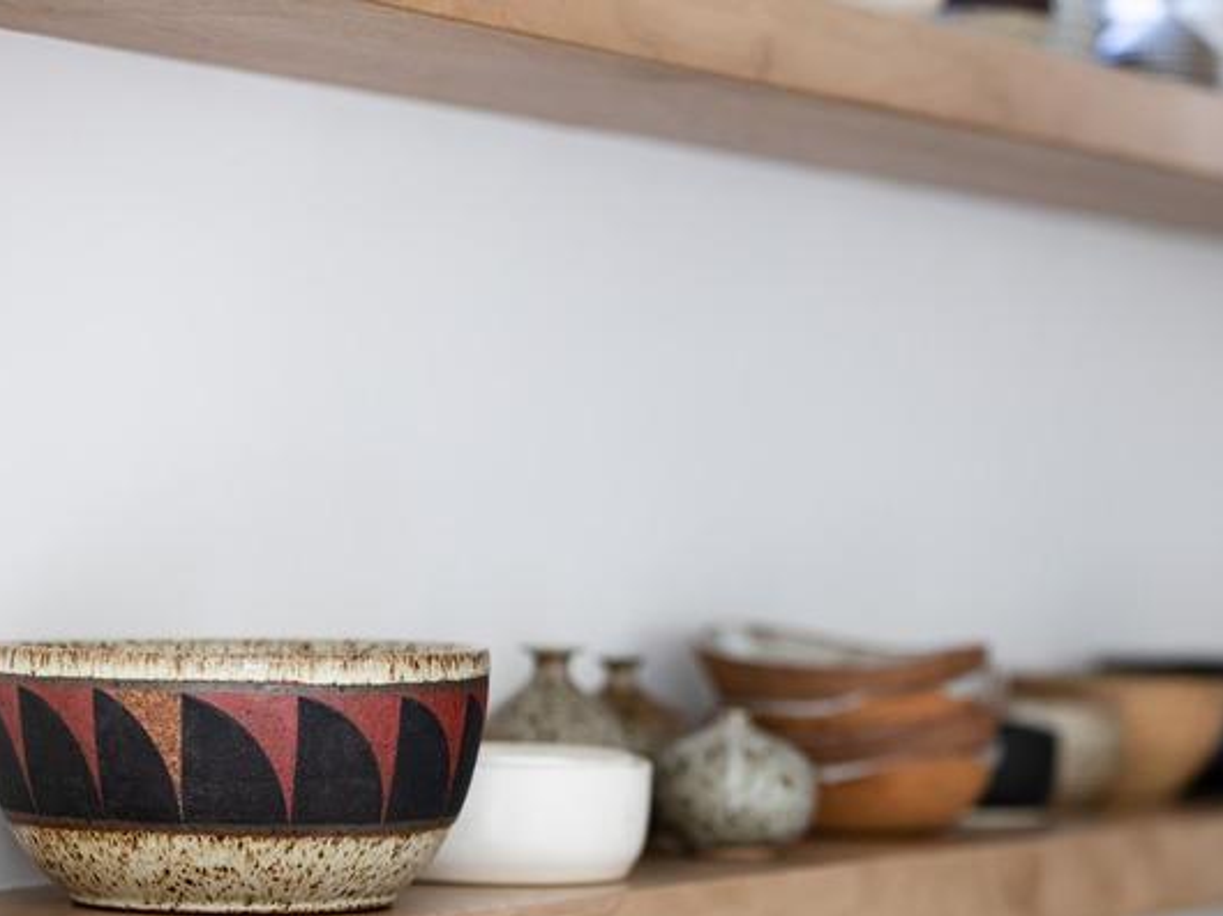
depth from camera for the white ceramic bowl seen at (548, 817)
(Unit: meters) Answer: 1.82 m
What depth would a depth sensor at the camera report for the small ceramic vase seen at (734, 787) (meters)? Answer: 1.94 m
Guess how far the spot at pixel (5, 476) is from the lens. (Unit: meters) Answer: 1.79 m
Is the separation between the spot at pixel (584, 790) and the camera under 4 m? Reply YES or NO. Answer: YES
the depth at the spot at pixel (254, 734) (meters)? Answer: 1.66 m
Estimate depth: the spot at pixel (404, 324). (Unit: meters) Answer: 1.97 m
